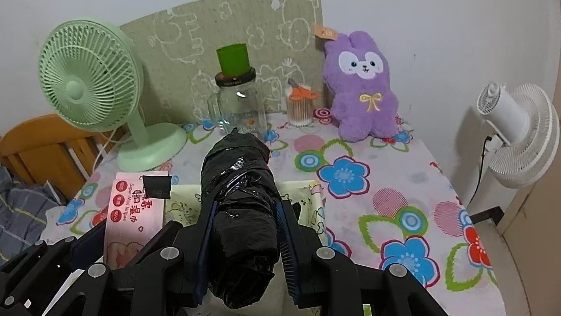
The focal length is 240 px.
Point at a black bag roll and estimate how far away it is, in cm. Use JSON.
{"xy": [238, 215], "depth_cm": 10.1}
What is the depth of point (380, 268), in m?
0.215
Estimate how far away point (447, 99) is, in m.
0.482
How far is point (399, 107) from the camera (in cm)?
51.9
